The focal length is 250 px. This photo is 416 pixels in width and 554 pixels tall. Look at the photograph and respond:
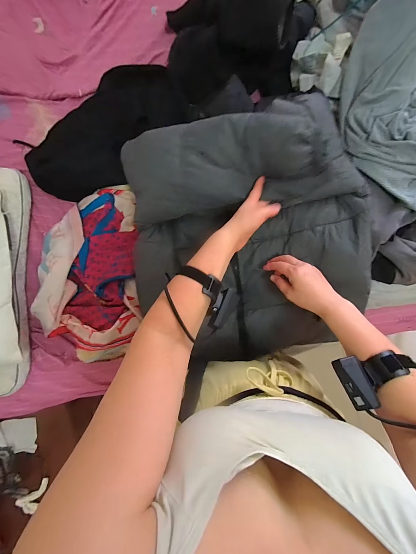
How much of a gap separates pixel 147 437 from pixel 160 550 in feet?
0.249

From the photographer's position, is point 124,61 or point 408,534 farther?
point 124,61

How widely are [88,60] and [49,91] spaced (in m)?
0.141

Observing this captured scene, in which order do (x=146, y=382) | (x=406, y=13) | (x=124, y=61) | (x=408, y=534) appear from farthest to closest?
(x=124, y=61), (x=406, y=13), (x=146, y=382), (x=408, y=534)

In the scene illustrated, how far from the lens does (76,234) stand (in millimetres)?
642

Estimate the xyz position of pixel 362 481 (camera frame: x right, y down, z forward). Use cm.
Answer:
(12.6, 16.7, 20.0)

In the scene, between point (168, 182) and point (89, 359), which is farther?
point (89, 359)

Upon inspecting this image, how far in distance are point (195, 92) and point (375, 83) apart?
0.423 metres

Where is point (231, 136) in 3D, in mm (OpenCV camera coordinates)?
(45, -263, 458)

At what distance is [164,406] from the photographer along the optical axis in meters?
0.257

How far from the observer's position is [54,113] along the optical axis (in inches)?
27.89

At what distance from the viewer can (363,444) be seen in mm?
235

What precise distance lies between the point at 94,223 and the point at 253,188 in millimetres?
425

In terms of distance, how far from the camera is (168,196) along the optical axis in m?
0.492

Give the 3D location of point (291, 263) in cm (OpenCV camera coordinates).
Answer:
(15.7, -2.6, 46.1)

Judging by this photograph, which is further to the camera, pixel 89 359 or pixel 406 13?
pixel 89 359

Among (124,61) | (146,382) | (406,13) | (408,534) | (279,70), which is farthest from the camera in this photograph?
(124,61)

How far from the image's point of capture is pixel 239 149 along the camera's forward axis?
0.464 metres

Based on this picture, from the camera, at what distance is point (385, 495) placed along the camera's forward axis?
7.57 inches

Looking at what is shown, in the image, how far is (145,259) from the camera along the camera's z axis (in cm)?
54.9

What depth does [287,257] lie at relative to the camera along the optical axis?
472 mm

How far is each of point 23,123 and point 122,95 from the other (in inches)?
14.69

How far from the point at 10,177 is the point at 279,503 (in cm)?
87.2
